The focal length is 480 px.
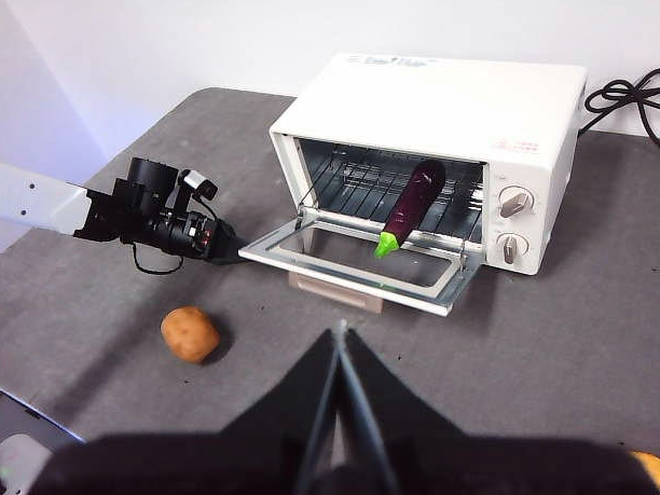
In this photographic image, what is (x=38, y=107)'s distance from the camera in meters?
1.520

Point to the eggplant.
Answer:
[413,203]

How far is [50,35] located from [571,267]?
4.813ft

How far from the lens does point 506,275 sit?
0.659 m

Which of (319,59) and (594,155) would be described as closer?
(594,155)

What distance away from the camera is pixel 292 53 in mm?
1027

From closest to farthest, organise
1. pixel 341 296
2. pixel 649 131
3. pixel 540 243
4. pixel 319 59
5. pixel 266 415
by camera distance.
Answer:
pixel 266 415 < pixel 540 243 < pixel 341 296 < pixel 649 131 < pixel 319 59

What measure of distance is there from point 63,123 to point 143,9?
2.110ft

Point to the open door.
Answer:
(354, 267)

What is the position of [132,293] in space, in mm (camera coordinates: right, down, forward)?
(-310, 73, 773)

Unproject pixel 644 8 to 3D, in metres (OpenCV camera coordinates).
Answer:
(0.440, -0.336, 0.669)

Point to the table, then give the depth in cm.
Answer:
[571,334], 58.3 cm

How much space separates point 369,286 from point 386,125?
201 millimetres

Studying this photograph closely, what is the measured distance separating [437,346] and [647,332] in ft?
0.800

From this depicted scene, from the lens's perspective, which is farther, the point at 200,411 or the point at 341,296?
the point at 341,296

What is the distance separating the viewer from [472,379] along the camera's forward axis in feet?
1.870

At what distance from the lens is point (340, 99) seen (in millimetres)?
666

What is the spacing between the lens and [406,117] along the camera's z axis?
605 millimetres

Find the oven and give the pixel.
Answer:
(462,108)

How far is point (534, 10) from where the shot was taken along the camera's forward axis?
74.1 cm

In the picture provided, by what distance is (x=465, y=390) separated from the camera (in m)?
0.563
